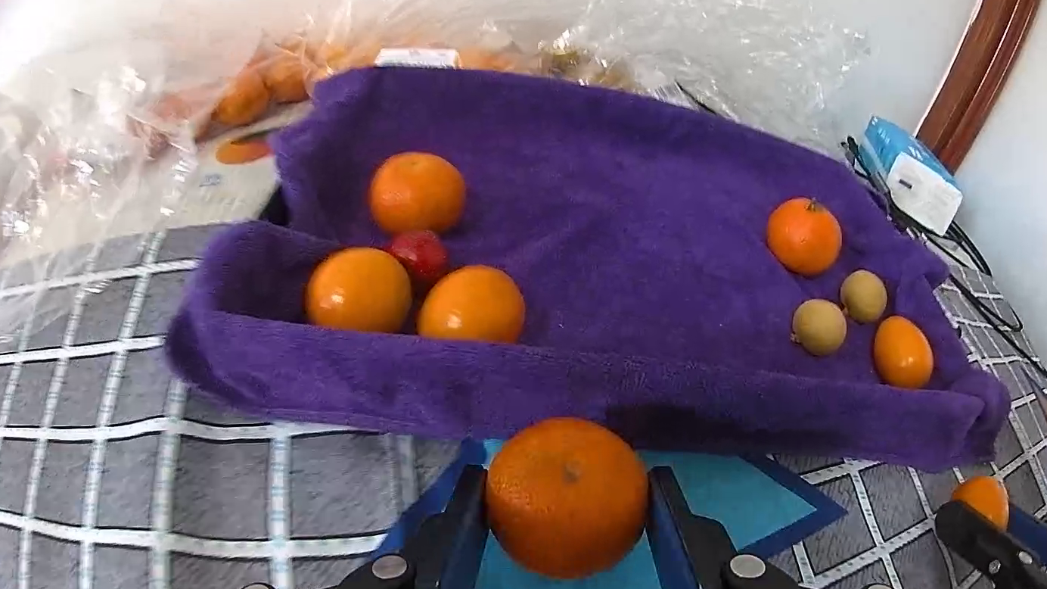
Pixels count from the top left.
**Which of the two, the purple towel or the small red fruit, is further from the camera? Use a full sentence.**
For the purple towel versus the small red fruit, the deeper object is the purple towel.

**Quick check: width of the orange at pixel (563, 484), in cm? Use a full sentence.**
The real width of the orange at pixel (563, 484) is roughly 3.8 cm.

**Kindly provide the distance between the orange at pixel (563, 484) and the small red fruit at pixel (420, 252). [cm] Use a full sentence.**
Measured point to point, the orange at pixel (563, 484) and the small red fruit at pixel (420, 252) are 9.7 cm apart.

